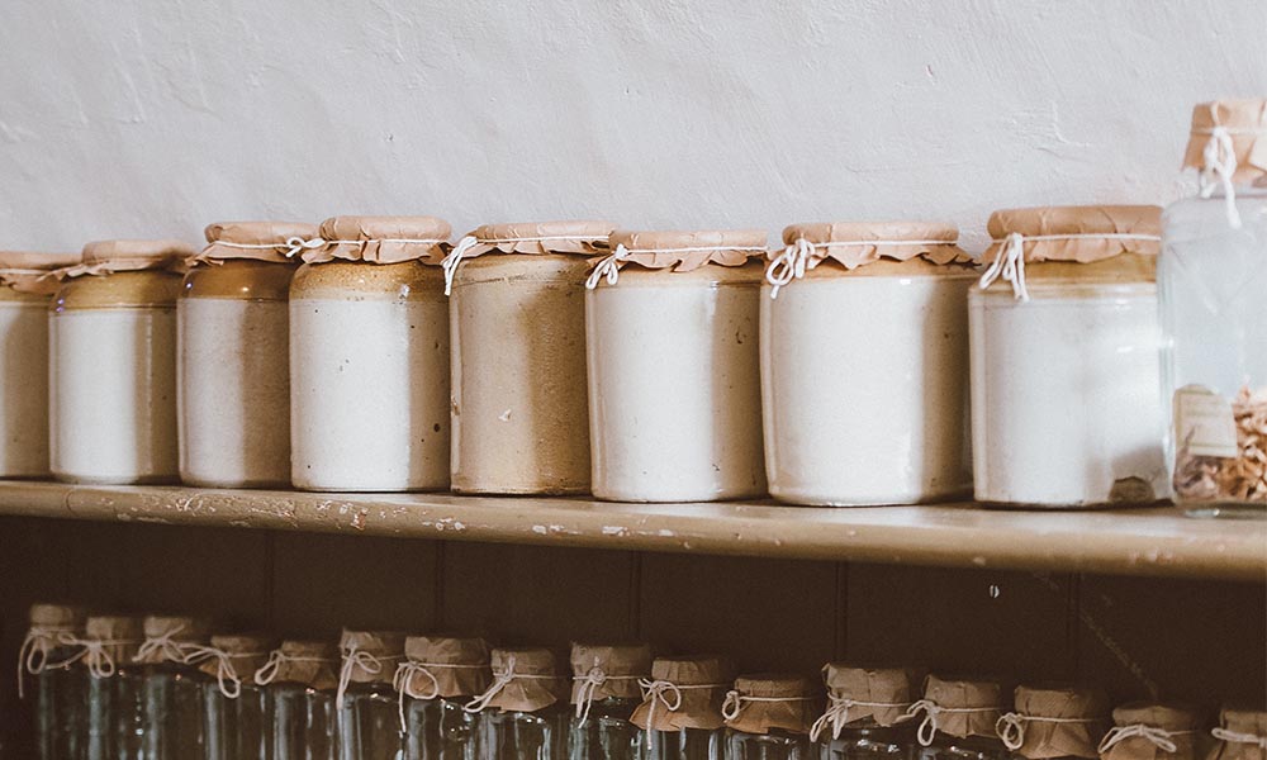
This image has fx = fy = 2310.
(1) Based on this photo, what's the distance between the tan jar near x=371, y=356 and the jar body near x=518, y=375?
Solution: 12 cm.
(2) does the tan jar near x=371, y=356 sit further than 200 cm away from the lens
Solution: No.
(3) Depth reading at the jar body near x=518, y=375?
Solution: 158 cm.
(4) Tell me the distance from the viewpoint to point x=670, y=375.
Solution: 152 cm.
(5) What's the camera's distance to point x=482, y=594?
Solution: 182 cm.
